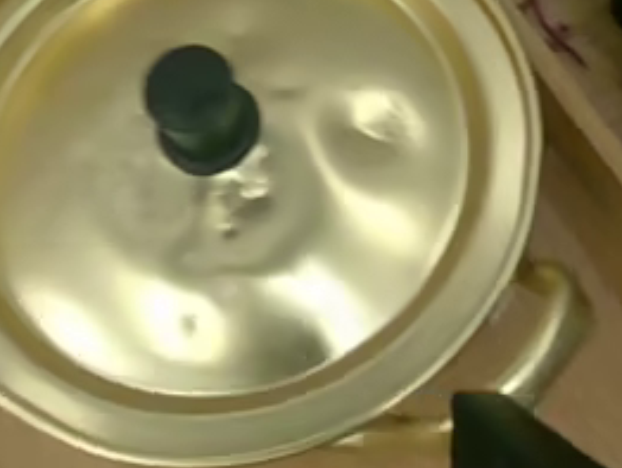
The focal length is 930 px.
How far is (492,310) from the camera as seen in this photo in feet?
0.705

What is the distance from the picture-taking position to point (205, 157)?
0.236 metres

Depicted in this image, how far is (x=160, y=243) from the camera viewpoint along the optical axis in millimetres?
235

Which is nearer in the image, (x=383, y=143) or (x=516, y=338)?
(x=383, y=143)

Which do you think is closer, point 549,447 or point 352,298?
point 549,447

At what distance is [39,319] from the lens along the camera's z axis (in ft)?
0.779

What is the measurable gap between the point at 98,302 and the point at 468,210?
0.317 ft

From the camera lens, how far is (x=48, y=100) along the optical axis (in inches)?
10.21

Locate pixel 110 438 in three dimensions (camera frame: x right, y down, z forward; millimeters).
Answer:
(-48, 49, 222)

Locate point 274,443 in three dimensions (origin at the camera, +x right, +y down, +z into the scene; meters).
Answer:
(-0.009, 0.048, 0.213)

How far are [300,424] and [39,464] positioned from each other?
0.121 m

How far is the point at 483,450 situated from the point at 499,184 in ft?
0.447

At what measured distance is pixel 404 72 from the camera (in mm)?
250

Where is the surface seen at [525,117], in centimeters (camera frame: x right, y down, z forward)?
(5.5, -3.0, 23.9)

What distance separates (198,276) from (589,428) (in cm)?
13.1

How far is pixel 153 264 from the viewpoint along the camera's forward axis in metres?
0.234

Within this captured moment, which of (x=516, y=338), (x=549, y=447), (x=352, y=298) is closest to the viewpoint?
(x=549, y=447)

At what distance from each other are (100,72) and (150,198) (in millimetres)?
45

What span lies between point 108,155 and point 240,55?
0.149ft

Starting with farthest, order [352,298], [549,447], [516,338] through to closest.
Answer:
[516,338]
[352,298]
[549,447]

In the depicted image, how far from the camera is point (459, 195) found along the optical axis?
9.26 inches

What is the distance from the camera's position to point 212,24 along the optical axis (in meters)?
0.259

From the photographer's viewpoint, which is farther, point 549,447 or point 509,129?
point 509,129
